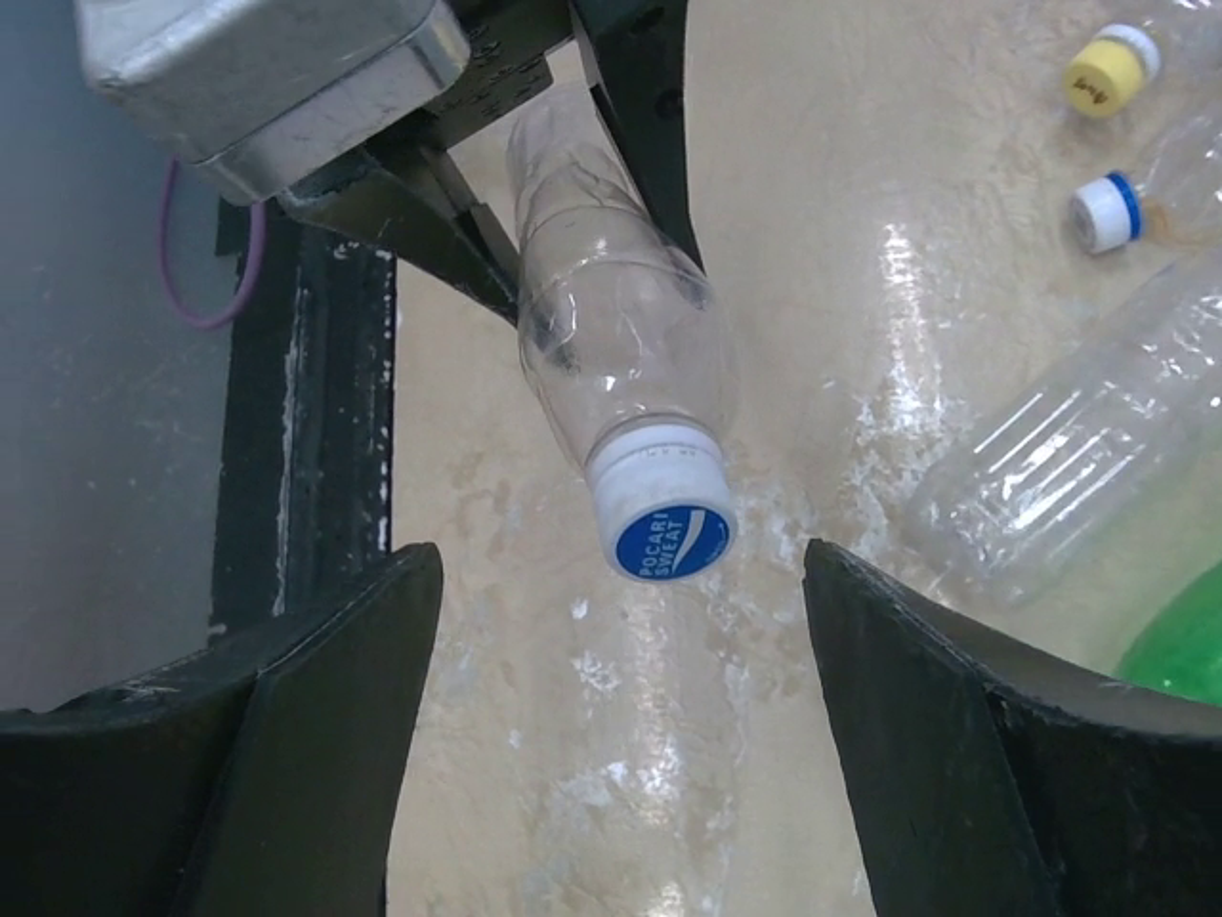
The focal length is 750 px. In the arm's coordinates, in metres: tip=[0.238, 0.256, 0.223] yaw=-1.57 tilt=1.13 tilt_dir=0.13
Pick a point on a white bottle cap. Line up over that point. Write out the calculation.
White bottle cap: at (663, 505)
Where the gripper would land: (633, 566)
Gap right in the picture ≈ 0.009 m
Gap up in the picture ≈ 0.011 m
Picture right, in the arm's axes = (cos(yaw), sin(yaw)) = (cos(-1.57), sin(-1.57)) = (0.001, -1.000)
Picture up, in the arm's axes = (-sin(yaw), cos(yaw)) = (1.000, 0.001)
Move = gap right * picture right + gap up * picture up = 0.009 * (0.001, -1.000) + 0.011 * (1.000, 0.001) = (0.011, -0.009) m
New position = tip + move = (0.238, 0.256) + (0.011, -0.009) = (0.249, 0.247) m
Length of the move = sqrt(0.011^2 + (-0.009)^2) = 0.014 m
Already lined up (within 0.02 m)? 0.014 < 0.02, so yes
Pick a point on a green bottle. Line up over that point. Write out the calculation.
Green bottle: at (1173, 658)
Where the gripper would land: (633, 566)
Gap right in the picture ≈ 0.153 m
Gap up in the picture ≈ -0.021 m
Picture right, in the arm's axes = (cos(yaw), sin(yaw)) = (cos(-1.57), sin(-1.57)) = (0.001, -1.000)
Picture up, in the arm's axes = (-sin(yaw), cos(yaw)) = (1.000, 0.001)
Move = gap right * picture right + gap up * picture up = 0.153 * (0.001, -1.000) + (-0.021) * (1.000, 0.001) = (-0.021, -0.153) m
New position = tip + move = (0.238, 0.256) + (-0.021, -0.153) = (0.217, 0.103) m
Length of the move = sqrt((-0.021)^2 + (-0.153)^2) = 0.154 m
Already lined up (within 0.02 m)? 0.154 >= 0.02, so no
